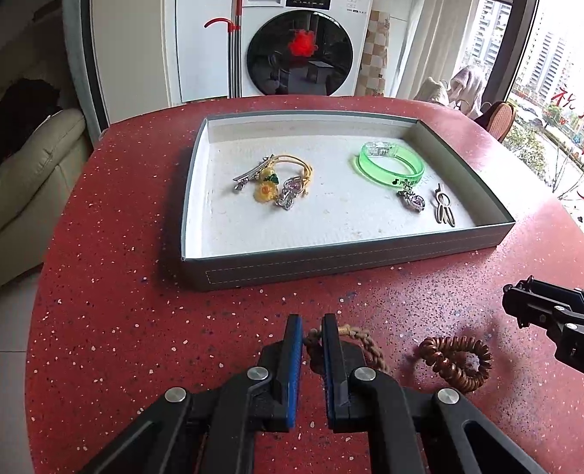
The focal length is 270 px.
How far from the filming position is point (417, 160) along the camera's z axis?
27.3 centimetres

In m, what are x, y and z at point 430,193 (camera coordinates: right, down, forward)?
(0.149, -0.049, 0.259)

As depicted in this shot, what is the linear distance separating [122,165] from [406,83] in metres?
1.313

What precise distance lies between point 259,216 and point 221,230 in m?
0.034

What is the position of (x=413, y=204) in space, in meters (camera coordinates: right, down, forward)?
(0.115, -0.032, 0.235)

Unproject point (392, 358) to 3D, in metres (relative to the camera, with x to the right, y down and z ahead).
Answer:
(0.063, 0.077, 0.149)

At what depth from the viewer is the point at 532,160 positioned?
282.6cm

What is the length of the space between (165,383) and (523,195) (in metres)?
0.495

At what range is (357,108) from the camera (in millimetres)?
418

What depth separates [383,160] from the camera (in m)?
0.293

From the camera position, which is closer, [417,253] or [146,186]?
[417,253]

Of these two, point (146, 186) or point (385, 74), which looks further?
point (385, 74)

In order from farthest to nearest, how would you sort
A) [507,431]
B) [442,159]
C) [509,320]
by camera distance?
[442,159] > [509,320] > [507,431]

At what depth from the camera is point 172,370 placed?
0.453 ft

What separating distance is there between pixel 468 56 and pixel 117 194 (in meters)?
1.335

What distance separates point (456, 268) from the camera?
0.198 metres

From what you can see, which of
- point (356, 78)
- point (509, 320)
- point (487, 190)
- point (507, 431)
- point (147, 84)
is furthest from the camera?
point (356, 78)

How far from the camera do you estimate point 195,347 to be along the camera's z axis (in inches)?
5.90

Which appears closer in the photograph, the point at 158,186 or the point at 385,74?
the point at 158,186

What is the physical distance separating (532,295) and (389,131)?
288 mm

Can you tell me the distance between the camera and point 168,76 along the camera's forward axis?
28.91 inches

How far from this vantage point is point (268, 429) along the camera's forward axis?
0.201 feet

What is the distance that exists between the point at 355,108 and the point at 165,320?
0.426 m
